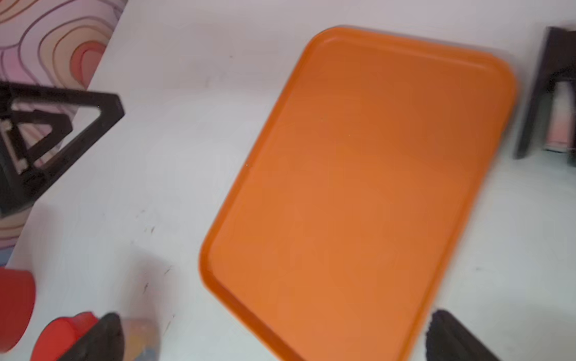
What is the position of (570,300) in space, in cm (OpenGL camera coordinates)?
(19.6, -7.5, -25.9)

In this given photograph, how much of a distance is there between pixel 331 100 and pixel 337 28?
3.37 inches

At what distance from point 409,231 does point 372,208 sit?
0.038 meters

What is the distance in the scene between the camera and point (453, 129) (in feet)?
1.045

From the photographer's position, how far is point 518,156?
11.02 inches

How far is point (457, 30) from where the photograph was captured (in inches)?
13.60

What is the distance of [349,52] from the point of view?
1.290ft

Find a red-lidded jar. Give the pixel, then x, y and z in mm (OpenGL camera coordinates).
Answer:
[144, 351], at (-153, -166, -388)

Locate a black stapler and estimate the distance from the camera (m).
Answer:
(566,99), 0.265 m

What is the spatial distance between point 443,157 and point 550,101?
8.8 centimetres

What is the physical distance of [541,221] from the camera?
0.276 meters

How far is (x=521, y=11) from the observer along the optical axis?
32.2 cm

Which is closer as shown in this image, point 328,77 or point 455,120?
point 455,120

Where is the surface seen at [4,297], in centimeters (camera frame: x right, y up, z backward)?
(-39.9, -15.0, -49.7)

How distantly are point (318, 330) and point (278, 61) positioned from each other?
29.7 cm

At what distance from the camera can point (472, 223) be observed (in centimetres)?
29.6

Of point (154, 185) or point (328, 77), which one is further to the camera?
point (154, 185)

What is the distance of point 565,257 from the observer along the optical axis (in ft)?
0.869

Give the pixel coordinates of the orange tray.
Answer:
(352, 210)

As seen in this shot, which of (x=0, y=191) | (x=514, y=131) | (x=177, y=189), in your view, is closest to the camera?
(x=0, y=191)
